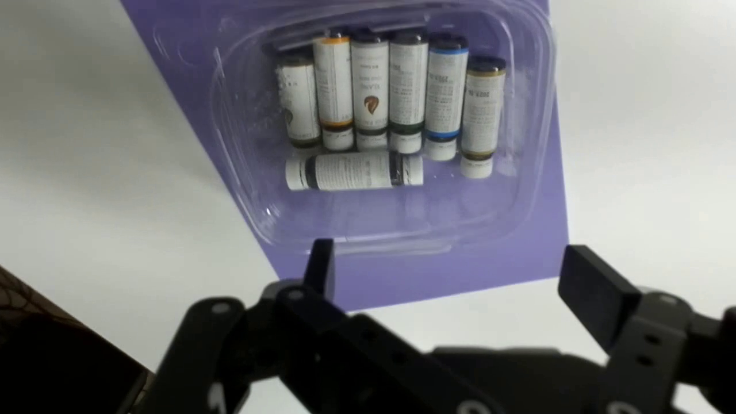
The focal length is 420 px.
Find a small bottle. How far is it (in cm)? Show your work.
Pixel: (359, 170)
Endpoints: (286, 174), (422, 168)
Size in pixels = sqrt((422 - 286)^2 + (174 - 168)^2) = 136 px
Actual size: about 9.8 cm
Distance from the camera = focal length * actual size / size in pixels = 420 * 9.8 / 136 = 30.3 cm
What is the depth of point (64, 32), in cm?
29.4
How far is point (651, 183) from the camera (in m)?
0.32
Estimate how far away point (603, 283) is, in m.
0.13
